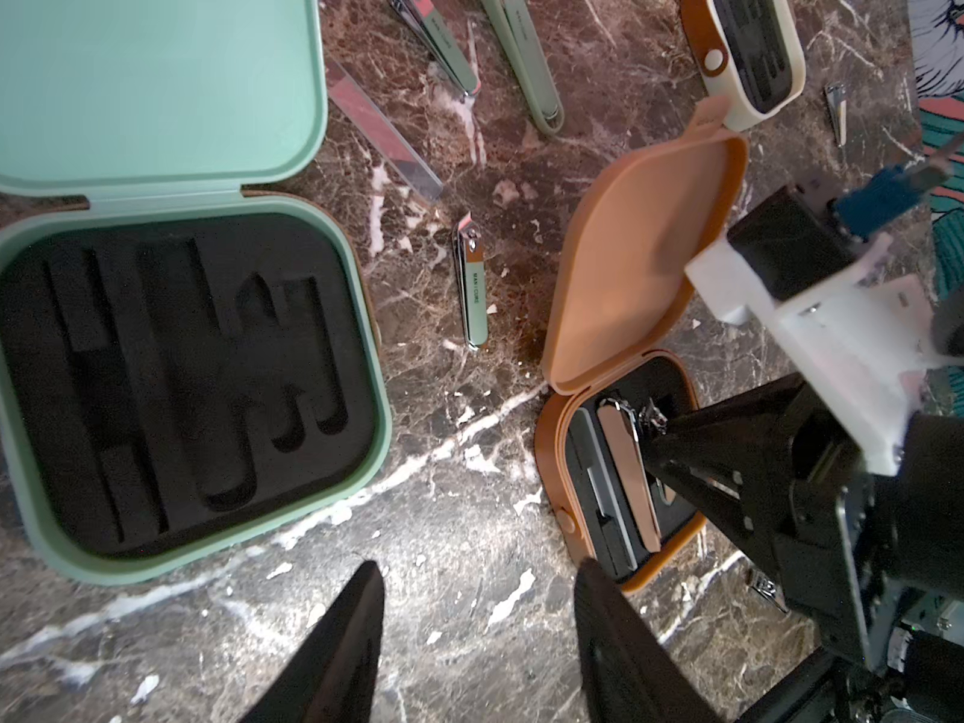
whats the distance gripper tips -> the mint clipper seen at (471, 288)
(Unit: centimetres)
12.5 cm, roughly.

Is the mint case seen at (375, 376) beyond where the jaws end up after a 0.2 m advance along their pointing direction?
No

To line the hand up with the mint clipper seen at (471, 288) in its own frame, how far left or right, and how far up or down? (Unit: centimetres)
It's 0.2 cm left and 2.6 cm up in the gripper's frame.

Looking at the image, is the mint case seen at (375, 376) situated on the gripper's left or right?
Left!

